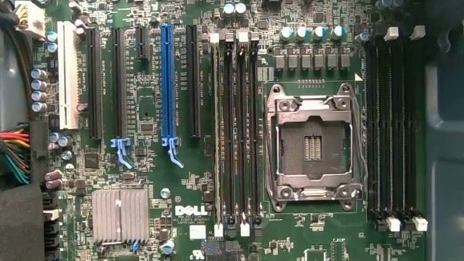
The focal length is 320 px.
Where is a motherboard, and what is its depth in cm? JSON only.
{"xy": [238, 108], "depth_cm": 26.2}
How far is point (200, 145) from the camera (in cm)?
26.5
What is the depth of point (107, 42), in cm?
26.7
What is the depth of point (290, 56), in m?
0.257
